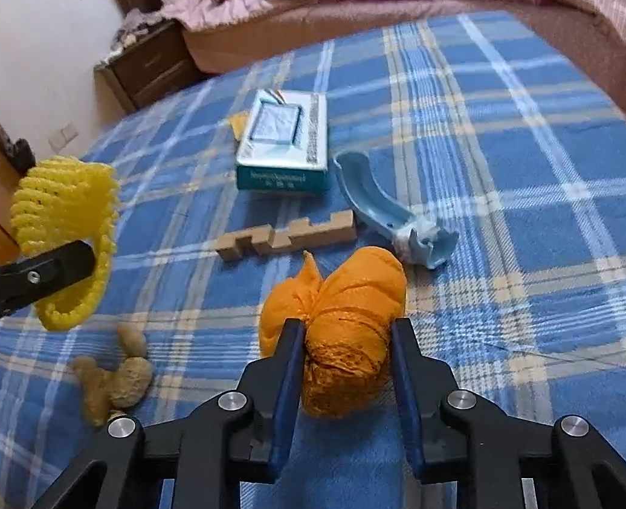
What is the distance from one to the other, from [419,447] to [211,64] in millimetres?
1860

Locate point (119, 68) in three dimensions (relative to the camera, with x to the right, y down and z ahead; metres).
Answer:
(-0.952, -0.863, 1.459)

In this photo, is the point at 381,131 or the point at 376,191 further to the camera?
the point at 381,131

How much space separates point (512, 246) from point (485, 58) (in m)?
0.199

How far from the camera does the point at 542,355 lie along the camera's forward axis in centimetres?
11.1

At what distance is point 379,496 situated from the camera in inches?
4.10

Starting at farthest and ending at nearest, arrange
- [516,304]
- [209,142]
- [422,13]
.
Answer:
1. [422,13]
2. [209,142]
3. [516,304]

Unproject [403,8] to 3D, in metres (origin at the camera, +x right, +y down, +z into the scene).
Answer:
(0.209, -0.605, 0.754)

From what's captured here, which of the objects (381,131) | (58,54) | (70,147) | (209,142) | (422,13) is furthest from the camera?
(70,147)

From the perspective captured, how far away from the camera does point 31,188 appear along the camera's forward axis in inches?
5.52

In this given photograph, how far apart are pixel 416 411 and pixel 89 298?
136 mm

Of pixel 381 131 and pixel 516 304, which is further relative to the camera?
pixel 381 131

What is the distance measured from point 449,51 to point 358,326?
27.9 cm

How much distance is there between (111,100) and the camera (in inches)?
70.10

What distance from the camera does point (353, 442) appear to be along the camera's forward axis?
0.119 meters

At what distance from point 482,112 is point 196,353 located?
21.7cm

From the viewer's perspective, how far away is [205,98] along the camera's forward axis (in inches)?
15.05

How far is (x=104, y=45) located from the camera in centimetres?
159.9

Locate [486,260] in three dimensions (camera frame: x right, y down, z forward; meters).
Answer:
(0.073, 0.003, 0.145)

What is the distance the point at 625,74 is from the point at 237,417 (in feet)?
2.652

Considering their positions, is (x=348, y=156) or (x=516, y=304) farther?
(x=348, y=156)

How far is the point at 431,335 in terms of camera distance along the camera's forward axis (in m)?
0.134

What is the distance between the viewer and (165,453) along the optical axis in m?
0.067
